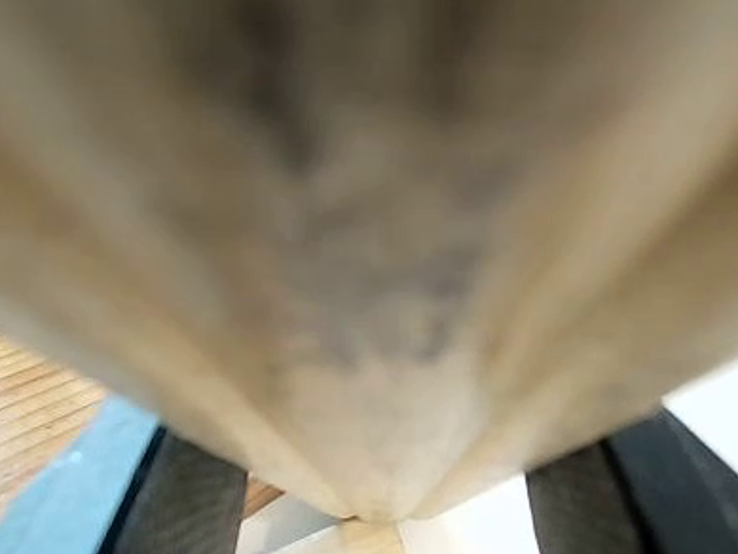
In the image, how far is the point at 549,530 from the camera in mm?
77

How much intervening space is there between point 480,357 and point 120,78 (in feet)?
0.127

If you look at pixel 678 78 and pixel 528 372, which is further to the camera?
pixel 528 372

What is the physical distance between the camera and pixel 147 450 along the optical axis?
0.067 m

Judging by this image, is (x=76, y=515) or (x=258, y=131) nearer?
(x=258, y=131)

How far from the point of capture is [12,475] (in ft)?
0.579

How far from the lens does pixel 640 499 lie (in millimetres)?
58

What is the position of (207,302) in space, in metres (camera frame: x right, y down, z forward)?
(-0.014, 0.002, 0.053)

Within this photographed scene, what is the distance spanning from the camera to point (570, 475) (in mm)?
71

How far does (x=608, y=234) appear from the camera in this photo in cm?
4.5

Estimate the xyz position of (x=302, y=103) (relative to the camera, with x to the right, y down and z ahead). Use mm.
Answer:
(-4, -12, 39)

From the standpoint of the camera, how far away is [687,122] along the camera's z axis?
0.130 ft

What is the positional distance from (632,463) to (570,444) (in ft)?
0.034

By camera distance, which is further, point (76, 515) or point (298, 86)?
point (76, 515)

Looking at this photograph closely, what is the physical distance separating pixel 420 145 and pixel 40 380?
20.0cm

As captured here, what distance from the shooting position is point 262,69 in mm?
38

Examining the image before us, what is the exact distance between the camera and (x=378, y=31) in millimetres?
36

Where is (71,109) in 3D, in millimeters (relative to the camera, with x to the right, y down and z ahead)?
(-20, -11, 40)

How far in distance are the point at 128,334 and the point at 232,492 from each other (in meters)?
0.037

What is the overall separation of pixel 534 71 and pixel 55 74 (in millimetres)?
31
